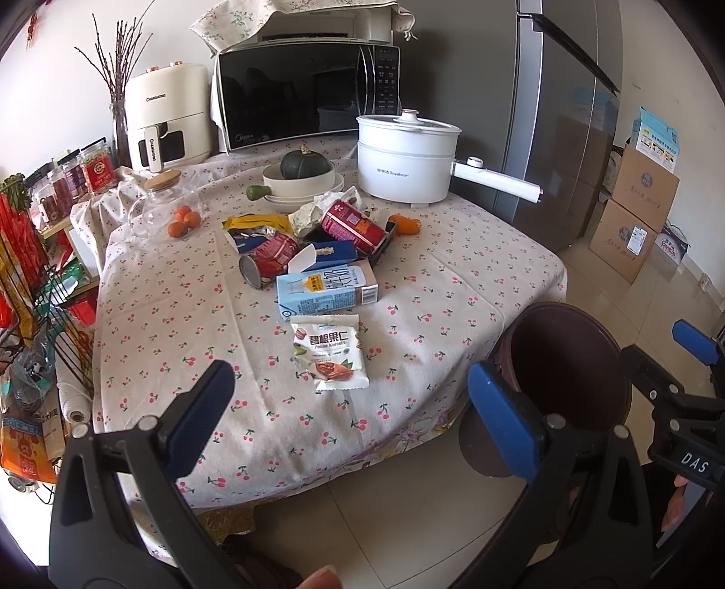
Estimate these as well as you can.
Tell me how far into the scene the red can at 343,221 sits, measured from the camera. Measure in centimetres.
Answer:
36.5 centimetres
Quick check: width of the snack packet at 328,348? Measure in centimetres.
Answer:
7.1 centimetres
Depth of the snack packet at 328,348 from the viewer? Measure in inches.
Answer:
11.6 inches
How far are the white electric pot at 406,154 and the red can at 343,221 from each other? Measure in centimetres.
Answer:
24.3 centimetres
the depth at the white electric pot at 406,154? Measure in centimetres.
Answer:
49.3 centimetres
